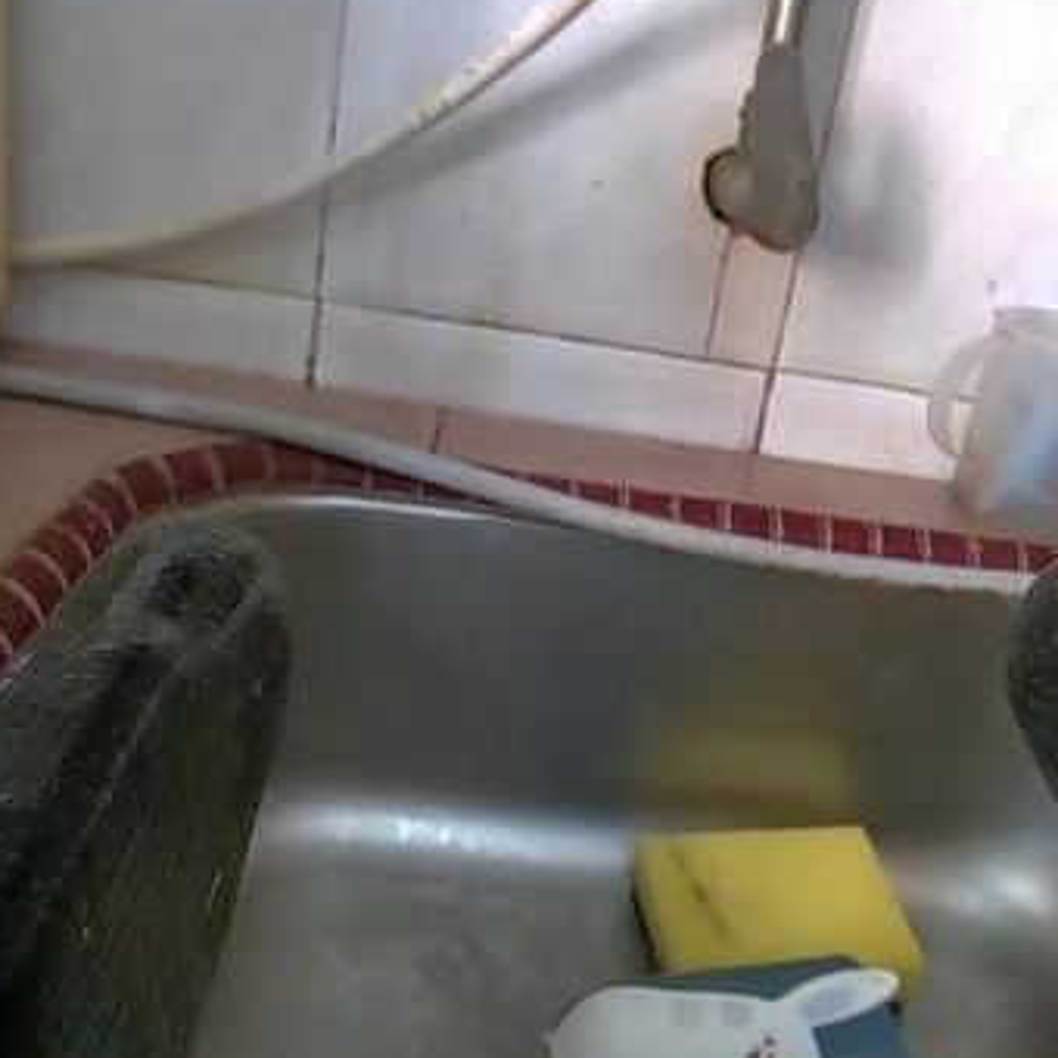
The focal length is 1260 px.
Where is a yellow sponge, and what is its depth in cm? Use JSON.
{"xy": [729, 894], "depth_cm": 46.8}
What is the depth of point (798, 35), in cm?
45.1
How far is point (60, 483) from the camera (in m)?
0.399
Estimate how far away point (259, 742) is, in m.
0.095
